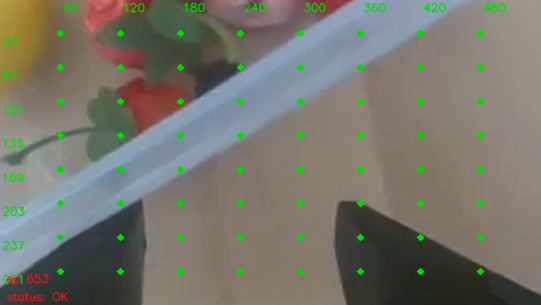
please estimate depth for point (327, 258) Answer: Around 5.9 inches
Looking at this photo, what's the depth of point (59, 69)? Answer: Around 6.5 inches
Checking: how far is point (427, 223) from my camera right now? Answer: Around 5.7 inches
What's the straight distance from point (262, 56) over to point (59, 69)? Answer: Around 2.6 inches
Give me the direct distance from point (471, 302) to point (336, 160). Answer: Around 3.2 inches
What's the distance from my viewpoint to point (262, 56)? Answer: Around 6.0 inches
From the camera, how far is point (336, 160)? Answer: Around 5.9 inches
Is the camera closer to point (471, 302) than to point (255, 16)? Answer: Yes
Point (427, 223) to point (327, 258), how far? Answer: Around 1.0 inches
